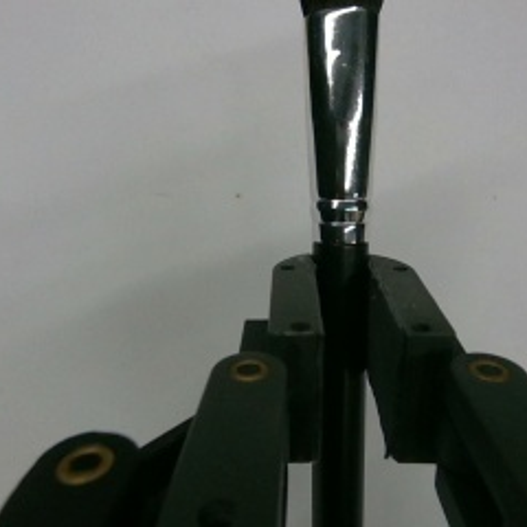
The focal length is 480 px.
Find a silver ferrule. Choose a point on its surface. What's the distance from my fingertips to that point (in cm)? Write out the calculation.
Where the fingertips would meet: at (344, 290), depth ≈ 11.2 cm
Silver ferrule: at (341, 27), depth ≈ 8.0 cm
Forward = object depth - fingertip depth = 8.0 - 11.2 = -3.2 cm
Right of the fingertips ≈ -0.3 cm
Down from the fingertips ≈ -4.6 cm
Distance = sqrt(forward^2 + right^2 + down^2) = sqrt((-3.2)^2 + (-0.3)^2 + (-4.6)^2) = 5.6 cm
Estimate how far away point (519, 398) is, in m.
0.06
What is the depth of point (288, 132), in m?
0.20
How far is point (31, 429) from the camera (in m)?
0.14
